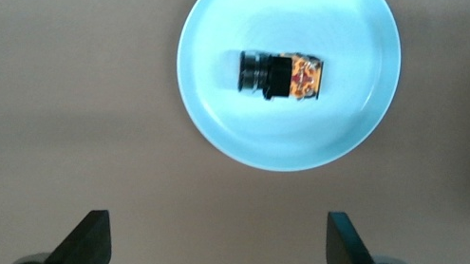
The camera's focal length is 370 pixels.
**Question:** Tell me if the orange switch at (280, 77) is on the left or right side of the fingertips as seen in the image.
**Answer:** right

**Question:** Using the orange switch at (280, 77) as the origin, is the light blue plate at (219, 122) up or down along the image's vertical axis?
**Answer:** down

